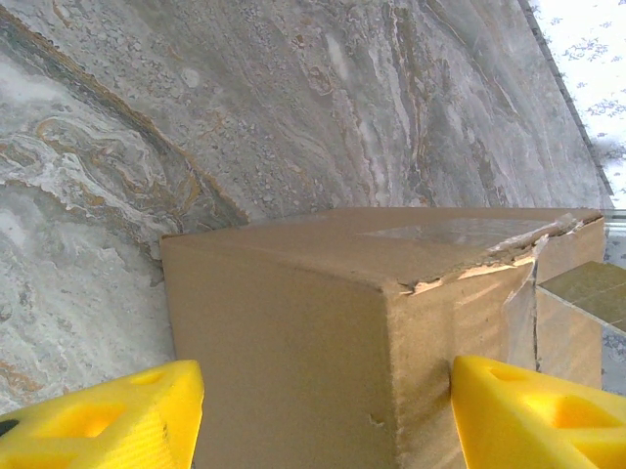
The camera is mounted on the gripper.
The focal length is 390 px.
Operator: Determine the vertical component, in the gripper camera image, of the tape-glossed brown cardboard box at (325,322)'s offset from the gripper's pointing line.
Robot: 0.008 metres up
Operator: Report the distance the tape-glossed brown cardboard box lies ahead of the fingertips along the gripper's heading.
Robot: 0.012 metres
